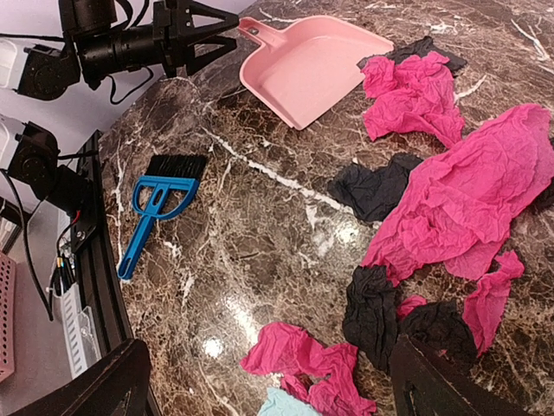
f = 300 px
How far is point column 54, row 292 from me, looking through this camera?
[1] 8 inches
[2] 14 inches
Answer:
[2] 14 inches
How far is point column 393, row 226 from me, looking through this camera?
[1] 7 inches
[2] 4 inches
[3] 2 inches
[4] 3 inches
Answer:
[1] 7 inches
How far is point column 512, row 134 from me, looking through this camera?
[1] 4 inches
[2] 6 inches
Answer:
[2] 6 inches
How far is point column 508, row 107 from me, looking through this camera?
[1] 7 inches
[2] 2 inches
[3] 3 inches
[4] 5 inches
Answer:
[1] 7 inches
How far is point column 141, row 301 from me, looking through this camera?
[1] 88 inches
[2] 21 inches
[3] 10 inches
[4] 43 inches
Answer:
[3] 10 inches
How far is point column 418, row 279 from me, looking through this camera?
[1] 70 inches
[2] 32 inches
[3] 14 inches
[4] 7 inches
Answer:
[4] 7 inches
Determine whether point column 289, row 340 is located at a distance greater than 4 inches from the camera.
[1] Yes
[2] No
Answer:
[1] Yes
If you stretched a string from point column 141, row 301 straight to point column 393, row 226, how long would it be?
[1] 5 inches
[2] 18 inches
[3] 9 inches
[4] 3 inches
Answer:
[3] 9 inches
